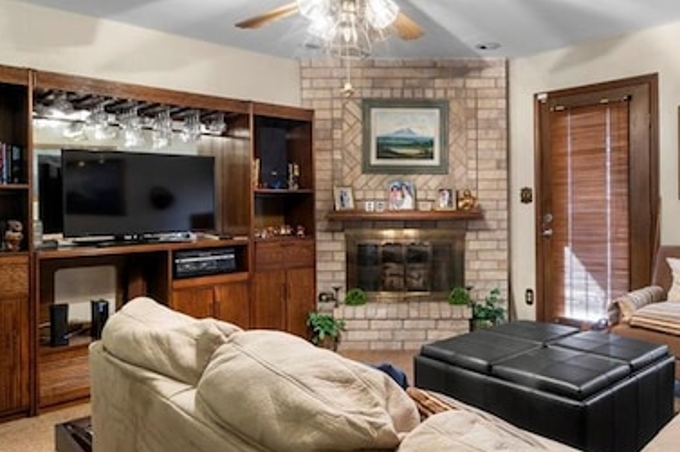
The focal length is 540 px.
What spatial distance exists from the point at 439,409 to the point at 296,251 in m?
3.53

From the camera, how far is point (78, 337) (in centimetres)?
384

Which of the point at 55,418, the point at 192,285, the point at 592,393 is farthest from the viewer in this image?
the point at 192,285

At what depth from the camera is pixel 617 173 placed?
160 inches

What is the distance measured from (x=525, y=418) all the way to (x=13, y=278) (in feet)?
9.46

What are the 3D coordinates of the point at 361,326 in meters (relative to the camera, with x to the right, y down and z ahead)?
(0.21, 0.86, 4.65)

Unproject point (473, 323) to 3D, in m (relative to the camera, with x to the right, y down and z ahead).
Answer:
(1.17, 0.84, 4.55)

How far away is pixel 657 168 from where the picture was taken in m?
3.78

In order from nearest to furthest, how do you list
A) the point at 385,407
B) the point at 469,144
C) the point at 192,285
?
the point at 385,407
the point at 192,285
the point at 469,144

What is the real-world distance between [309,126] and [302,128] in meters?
0.12

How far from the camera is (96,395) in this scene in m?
1.83

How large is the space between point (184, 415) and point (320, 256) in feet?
11.9

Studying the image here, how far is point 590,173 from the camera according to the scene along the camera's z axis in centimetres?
421

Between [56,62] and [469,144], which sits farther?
[469,144]

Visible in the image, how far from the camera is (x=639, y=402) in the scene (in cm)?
218

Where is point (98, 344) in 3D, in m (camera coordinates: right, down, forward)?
(-0.75, 0.38, 1.87)

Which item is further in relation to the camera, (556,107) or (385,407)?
(556,107)

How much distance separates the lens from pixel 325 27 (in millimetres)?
2611

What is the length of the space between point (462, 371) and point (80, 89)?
9.56 ft

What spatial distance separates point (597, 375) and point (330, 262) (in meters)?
3.03

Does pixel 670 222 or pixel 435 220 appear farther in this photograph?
pixel 435 220

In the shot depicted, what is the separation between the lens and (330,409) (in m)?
0.92

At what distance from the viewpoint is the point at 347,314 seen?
15.3 ft
